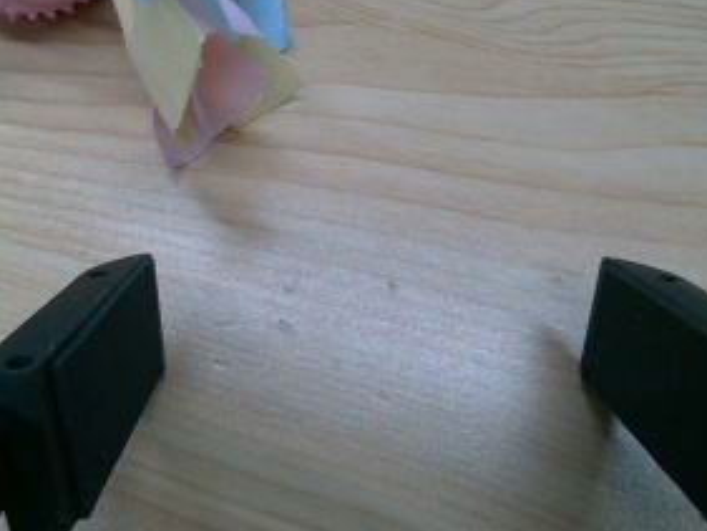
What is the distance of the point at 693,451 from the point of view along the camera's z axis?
0.071m

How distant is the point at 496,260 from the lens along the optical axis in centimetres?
11.2

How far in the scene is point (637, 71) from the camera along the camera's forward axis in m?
0.139

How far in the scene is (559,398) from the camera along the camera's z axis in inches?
3.91

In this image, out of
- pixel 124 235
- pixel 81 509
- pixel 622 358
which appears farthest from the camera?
pixel 124 235

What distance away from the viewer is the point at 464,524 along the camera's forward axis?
0.089 m

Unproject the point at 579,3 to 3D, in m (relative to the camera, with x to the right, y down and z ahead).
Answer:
(0.061, -0.071, 0.151)

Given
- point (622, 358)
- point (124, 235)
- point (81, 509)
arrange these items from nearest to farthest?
point (81, 509)
point (622, 358)
point (124, 235)

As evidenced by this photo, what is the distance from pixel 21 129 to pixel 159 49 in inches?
2.01

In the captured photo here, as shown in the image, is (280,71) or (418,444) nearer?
(418,444)

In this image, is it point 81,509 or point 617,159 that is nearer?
point 81,509

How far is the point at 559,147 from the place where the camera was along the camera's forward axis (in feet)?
0.415

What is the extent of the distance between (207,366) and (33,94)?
8.3 centimetres

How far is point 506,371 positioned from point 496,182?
0.043 metres

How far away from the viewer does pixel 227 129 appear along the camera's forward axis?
0.125 meters

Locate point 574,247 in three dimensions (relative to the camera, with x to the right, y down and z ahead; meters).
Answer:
(0.045, -0.004, 0.114)

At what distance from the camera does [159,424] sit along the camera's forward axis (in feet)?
0.308

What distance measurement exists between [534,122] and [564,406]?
0.067 meters

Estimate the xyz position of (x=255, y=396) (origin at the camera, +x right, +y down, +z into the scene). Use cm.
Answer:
(-1.8, 2.3, 9.7)

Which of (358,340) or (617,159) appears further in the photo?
(617,159)

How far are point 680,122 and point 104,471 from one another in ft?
0.459

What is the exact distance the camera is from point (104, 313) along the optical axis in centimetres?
6.6

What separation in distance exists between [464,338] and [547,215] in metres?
0.035
